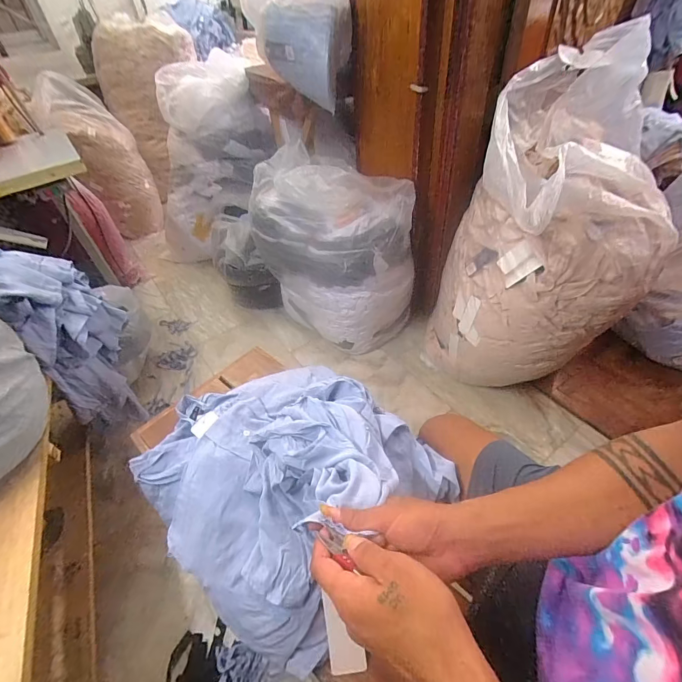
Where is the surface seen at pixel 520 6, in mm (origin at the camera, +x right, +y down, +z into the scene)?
(480, -896, 996)

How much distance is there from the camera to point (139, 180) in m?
2.108

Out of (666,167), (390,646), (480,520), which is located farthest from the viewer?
(666,167)

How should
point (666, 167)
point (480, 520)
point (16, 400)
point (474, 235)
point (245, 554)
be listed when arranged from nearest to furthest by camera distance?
point (480, 520) → point (245, 554) → point (16, 400) → point (474, 235) → point (666, 167)

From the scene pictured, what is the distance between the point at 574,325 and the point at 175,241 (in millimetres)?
1895

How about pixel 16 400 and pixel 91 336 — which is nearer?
pixel 16 400

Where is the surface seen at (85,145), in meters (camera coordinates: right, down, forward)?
(-1.279, -0.980, 1.865)

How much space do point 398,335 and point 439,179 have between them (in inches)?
23.10

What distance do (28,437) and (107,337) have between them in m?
0.383

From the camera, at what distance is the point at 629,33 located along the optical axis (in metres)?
0.851

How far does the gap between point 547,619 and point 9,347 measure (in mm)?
938

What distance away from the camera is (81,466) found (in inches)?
40.28

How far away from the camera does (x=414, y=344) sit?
1.526m

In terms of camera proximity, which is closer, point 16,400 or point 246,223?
point 16,400

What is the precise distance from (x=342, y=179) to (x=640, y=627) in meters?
1.148

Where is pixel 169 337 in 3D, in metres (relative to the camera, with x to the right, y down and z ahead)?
(-0.733, -0.017, 1.588)

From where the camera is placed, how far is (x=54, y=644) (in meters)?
0.767

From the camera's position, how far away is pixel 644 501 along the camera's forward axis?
0.322m

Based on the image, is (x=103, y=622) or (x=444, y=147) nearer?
(x=103, y=622)

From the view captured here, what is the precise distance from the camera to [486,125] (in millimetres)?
1336

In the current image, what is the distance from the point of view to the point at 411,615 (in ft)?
0.863

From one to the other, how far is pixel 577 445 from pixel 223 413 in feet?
3.414

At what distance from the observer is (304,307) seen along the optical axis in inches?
57.95
